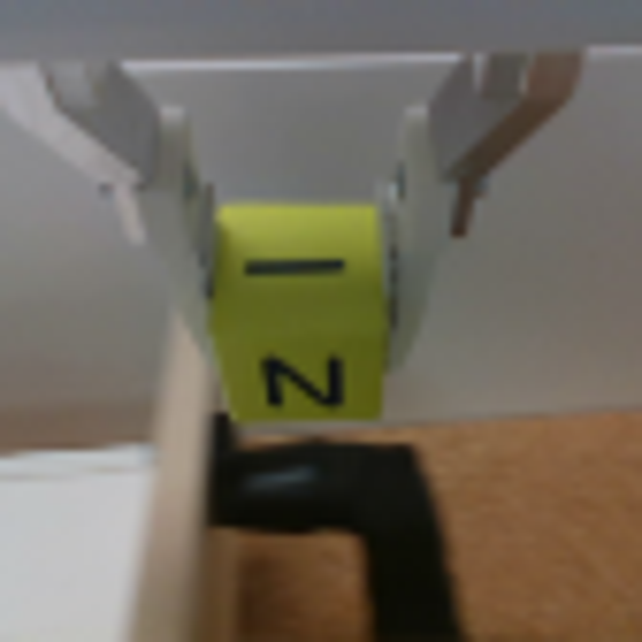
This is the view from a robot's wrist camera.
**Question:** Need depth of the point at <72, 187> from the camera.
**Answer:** Roughly 379 mm

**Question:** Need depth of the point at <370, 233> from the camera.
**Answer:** Roughly 183 mm

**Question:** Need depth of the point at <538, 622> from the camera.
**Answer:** Roughly 404 mm

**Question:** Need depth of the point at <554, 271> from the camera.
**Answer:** Roughly 440 mm

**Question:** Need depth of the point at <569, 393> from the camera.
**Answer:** Roughly 501 mm

